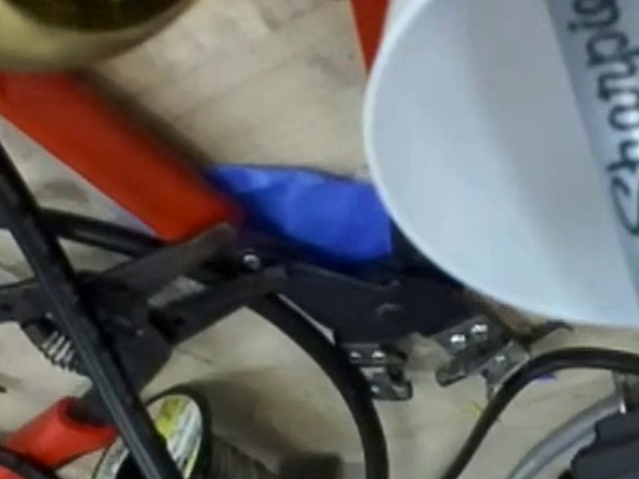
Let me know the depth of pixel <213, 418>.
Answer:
About 14.7 inches.
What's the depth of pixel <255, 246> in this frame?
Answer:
About 11.5 inches.
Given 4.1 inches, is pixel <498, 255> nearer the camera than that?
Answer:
No.
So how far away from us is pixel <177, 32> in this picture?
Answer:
About 10.4 inches.
